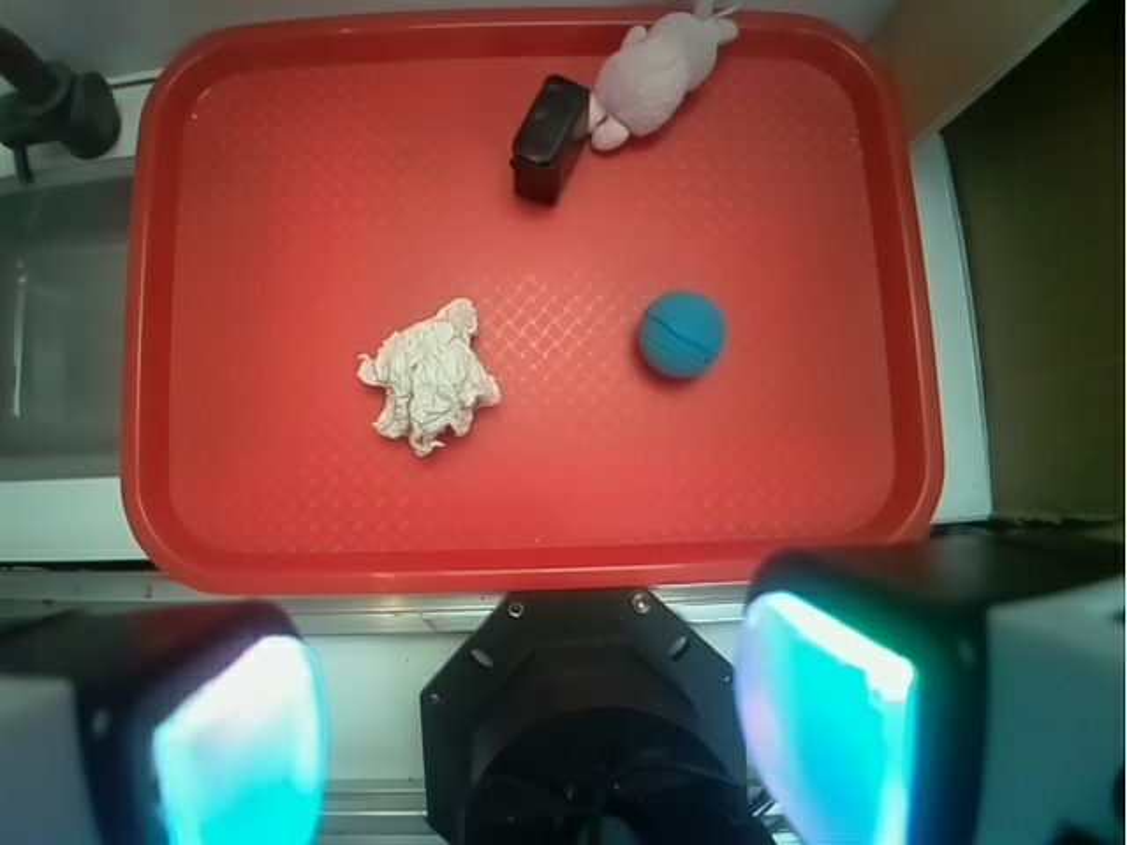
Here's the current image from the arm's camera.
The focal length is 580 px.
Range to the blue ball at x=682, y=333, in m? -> 0.251 meters
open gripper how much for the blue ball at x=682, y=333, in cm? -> 3.8 centimeters
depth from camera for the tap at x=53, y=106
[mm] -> 258 millimeters
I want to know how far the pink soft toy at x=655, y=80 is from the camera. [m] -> 0.264 meters
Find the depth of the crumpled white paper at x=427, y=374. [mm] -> 244 millimeters
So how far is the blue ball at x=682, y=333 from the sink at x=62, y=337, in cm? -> 30.7 centimeters
